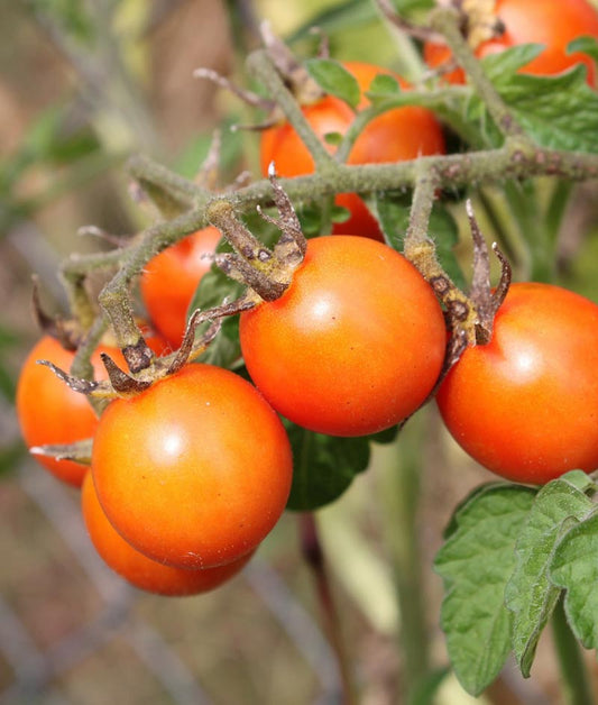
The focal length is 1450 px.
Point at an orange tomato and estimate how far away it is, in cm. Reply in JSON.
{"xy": [144, 565], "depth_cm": 23.6}
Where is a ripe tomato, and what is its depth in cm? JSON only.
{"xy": [346, 340], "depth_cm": 21.3}
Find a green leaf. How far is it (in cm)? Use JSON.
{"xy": [481, 580], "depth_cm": 23.4}
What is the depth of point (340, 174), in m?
0.230
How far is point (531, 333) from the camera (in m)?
0.222
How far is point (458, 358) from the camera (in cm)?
22.6
